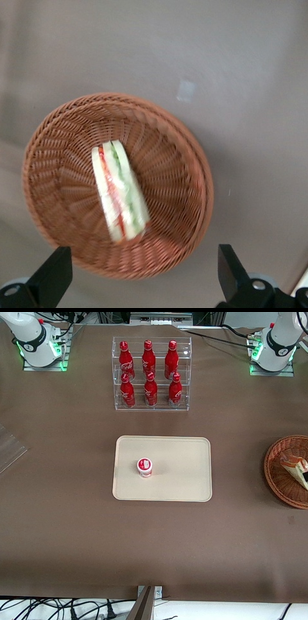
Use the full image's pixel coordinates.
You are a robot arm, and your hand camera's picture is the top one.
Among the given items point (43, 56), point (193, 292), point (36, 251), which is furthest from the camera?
point (36, 251)

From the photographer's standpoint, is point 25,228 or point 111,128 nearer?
point 111,128

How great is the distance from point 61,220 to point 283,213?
37.3 cm

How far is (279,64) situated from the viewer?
353mm

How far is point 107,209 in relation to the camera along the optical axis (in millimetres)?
329

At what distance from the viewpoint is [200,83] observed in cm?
37.6

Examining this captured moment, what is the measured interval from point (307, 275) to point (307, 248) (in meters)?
0.049

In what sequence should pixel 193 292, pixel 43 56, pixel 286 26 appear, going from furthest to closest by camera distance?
pixel 193 292 > pixel 43 56 > pixel 286 26

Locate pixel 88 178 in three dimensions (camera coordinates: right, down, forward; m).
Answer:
(-0.109, 0.040, 0.416)

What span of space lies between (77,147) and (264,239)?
1.144 ft

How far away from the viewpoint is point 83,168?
1.357 feet

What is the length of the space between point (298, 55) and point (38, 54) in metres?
0.395

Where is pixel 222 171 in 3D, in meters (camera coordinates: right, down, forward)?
(0.110, 0.029, 0.398)

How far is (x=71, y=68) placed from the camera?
0.400 metres

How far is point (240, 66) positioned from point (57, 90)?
0.950ft

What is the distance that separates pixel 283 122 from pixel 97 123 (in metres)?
0.288

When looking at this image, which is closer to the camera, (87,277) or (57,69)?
(57,69)

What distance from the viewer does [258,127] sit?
37.6 centimetres

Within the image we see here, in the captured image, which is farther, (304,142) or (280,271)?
(280,271)

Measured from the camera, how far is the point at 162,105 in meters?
0.391

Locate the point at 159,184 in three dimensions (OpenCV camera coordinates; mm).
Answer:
(8, 48, 403)

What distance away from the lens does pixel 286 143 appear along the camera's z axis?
0.375 meters

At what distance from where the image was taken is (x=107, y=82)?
0.397 metres
